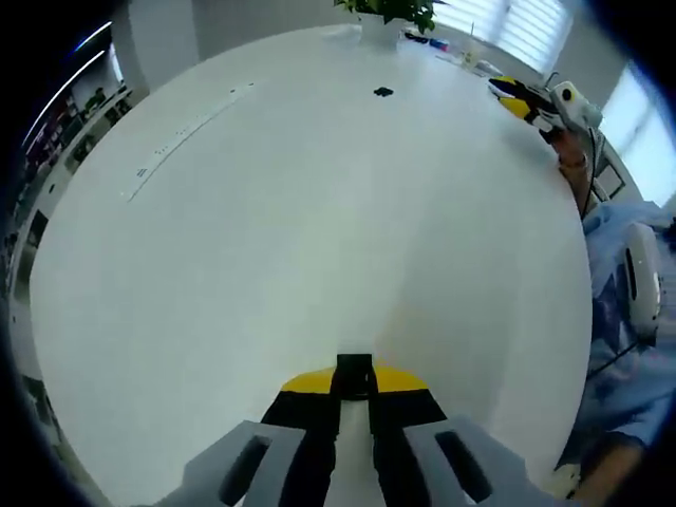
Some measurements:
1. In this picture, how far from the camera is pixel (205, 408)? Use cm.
around 10.2 cm
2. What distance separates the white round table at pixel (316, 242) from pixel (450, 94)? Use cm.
around 40.1 cm
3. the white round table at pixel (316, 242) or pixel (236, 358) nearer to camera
pixel (236, 358)
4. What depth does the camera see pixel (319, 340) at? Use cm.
around 12.9 cm
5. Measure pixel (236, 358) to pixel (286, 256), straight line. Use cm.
around 7.7 cm
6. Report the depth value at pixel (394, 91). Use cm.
around 26.9 cm
